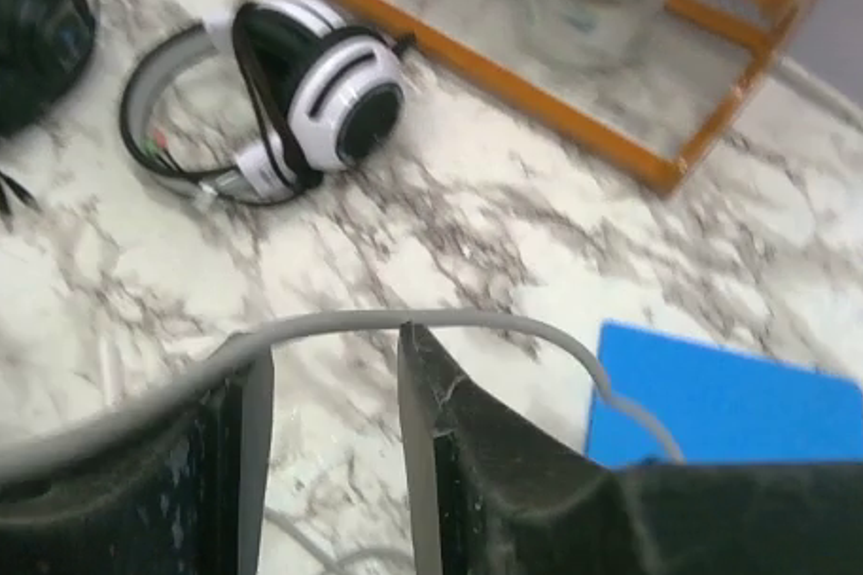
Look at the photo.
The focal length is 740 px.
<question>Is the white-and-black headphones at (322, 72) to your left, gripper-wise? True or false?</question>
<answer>true</answer>
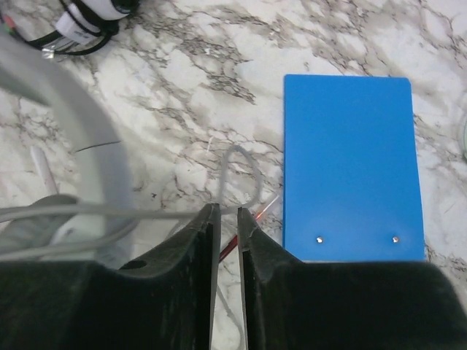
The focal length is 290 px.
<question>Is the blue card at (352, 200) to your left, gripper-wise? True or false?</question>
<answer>false</answer>
